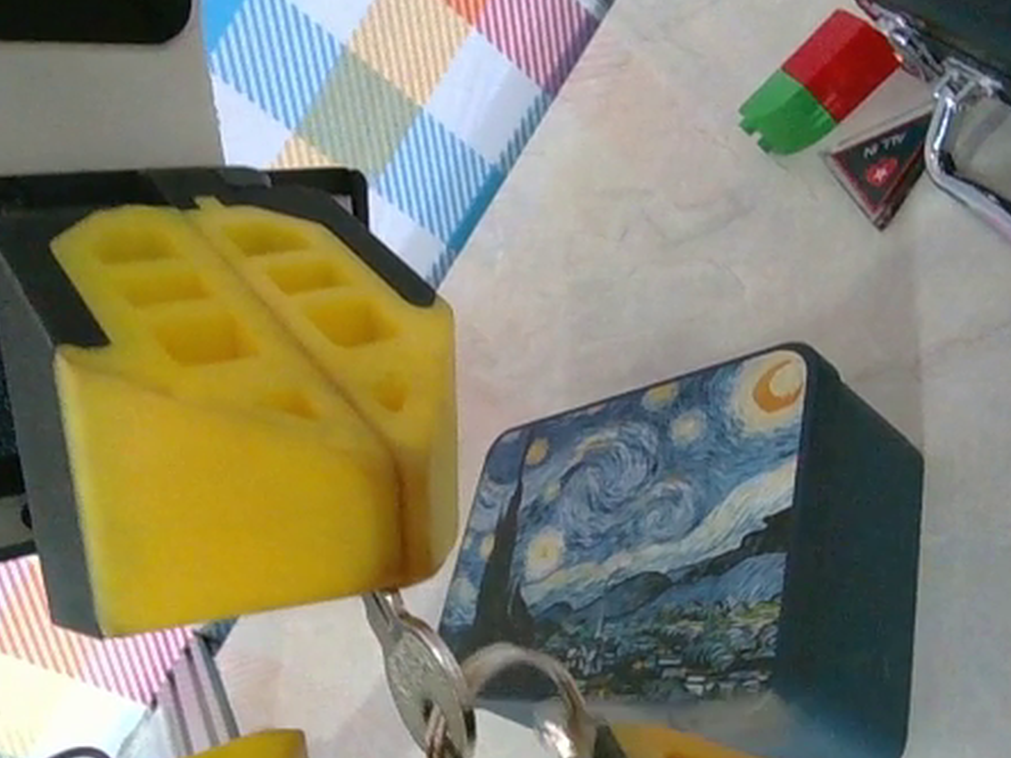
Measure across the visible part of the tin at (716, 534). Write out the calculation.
True size ~ 18.5 cm
Opposite edges: (482, 475), (916, 585)
Size in the image = sqrt((916 - 482)**2 + (585 - 475)**2) = 448 px
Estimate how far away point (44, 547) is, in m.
0.12
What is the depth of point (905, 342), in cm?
36.2
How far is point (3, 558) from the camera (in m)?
0.15
